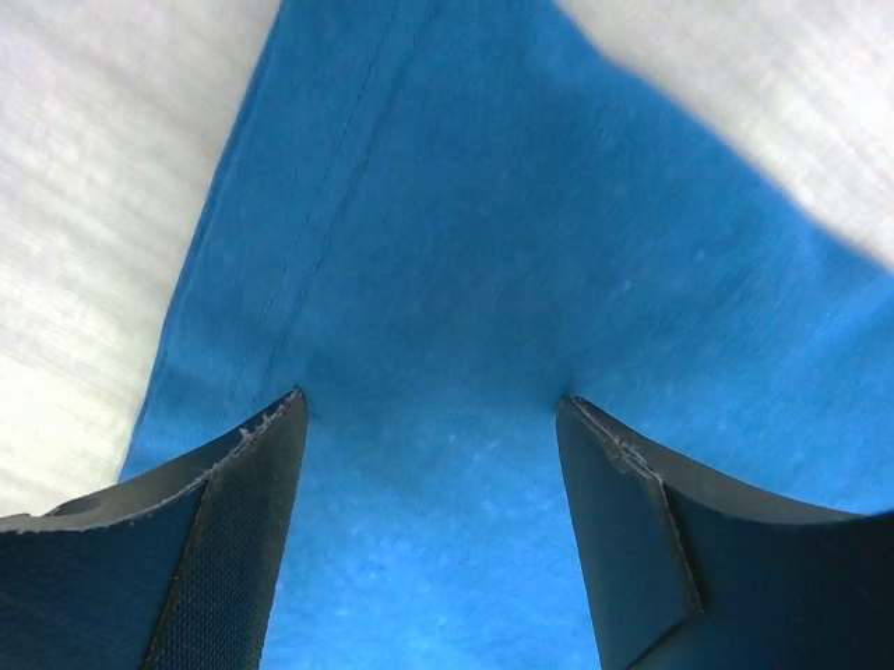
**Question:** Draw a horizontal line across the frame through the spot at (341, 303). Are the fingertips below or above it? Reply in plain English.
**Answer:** The fingertips appear below the spot at (341, 303) in the frame.

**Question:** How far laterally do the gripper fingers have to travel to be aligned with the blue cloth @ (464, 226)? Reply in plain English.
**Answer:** 0.8 cm right or so.

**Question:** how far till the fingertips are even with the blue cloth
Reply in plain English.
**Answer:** 2.6 cm forward.

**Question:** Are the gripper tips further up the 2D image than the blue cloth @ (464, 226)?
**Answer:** No.

